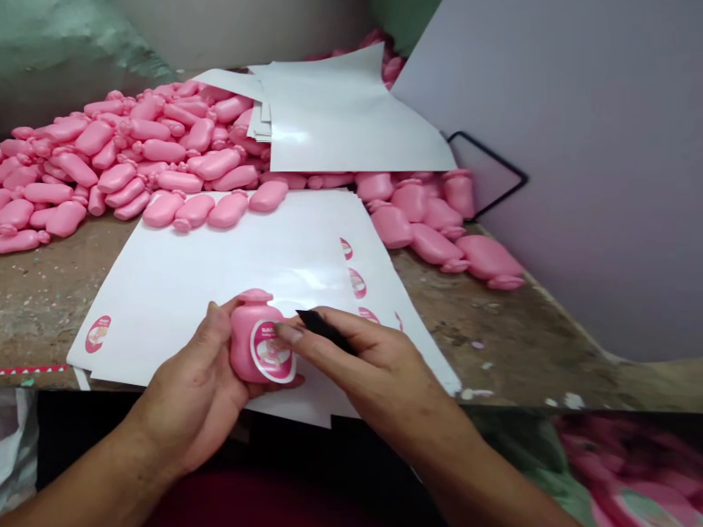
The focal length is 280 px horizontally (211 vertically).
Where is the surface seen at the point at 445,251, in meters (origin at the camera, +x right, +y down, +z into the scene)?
(0.093, -0.019, 0.432)

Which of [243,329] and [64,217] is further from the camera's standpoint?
[64,217]

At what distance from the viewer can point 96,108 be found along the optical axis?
0.331 metres

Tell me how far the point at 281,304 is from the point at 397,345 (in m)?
0.124

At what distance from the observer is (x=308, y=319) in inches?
7.72

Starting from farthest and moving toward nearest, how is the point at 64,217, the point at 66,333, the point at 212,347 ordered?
1. the point at 64,217
2. the point at 66,333
3. the point at 212,347

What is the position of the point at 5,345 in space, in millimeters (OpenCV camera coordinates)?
(-335, 128, 171)

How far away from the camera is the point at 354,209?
44.8cm

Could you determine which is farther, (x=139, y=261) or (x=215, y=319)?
(x=139, y=261)

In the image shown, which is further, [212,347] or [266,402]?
[266,402]

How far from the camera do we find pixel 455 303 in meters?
0.406

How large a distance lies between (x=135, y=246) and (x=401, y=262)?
329 mm

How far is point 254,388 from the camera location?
21.5 cm

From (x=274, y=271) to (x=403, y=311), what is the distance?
0.428 ft

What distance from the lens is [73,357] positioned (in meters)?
0.194

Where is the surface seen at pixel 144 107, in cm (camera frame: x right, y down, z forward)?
(-30.1, -35.3, 36.4)

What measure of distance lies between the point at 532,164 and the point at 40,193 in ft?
2.024

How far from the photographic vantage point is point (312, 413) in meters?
0.247

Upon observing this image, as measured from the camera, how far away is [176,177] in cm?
36.2

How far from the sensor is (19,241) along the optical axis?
0.226 m

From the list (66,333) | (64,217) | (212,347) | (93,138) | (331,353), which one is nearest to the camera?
(212,347)

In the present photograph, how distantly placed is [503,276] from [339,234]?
0.163m

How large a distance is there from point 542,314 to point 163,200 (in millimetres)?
448
